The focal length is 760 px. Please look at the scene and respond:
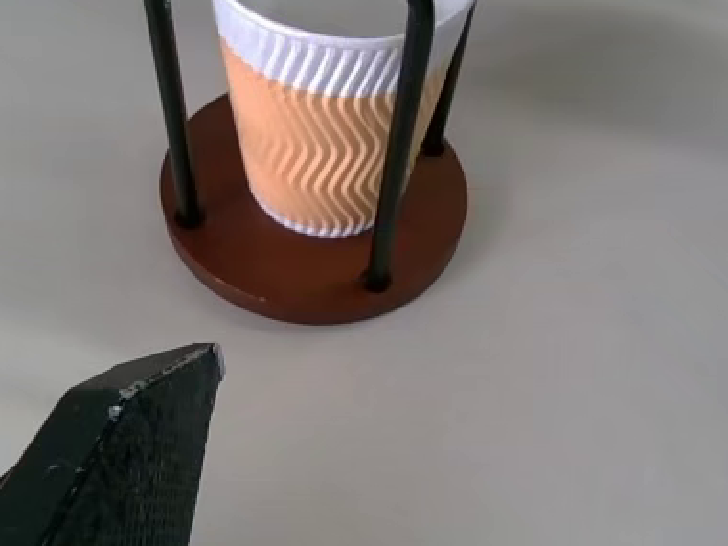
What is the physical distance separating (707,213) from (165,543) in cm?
25.1

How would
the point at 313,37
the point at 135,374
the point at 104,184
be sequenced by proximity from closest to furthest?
the point at 135,374
the point at 313,37
the point at 104,184

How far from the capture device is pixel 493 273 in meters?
0.25

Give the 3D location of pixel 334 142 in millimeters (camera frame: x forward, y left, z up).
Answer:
(201, 8, 34)

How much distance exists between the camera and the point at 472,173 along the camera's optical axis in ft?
0.90

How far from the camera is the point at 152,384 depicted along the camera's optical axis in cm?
8.0

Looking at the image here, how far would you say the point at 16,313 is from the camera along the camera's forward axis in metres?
0.23

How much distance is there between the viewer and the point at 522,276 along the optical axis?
0.25 meters

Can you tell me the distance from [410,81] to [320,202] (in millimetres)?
63

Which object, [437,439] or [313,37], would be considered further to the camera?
[437,439]

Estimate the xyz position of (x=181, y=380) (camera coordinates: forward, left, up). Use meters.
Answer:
(0.088, 0.021, -0.012)

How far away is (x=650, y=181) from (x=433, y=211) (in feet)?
0.30

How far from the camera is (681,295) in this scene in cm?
25.4

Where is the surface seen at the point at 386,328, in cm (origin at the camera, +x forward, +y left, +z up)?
(23.8, -0.7, -1.8)

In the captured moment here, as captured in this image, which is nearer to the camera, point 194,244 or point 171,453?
point 171,453

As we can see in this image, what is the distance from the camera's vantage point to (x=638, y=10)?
13.34 inches

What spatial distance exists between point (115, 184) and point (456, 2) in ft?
0.43

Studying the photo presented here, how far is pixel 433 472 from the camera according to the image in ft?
0.70

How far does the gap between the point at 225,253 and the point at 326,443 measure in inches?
2.62

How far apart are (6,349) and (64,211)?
51 mm

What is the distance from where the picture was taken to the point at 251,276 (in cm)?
23.3

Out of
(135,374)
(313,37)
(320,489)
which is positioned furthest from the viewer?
(320,489)

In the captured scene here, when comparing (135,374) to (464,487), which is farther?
(464,487)
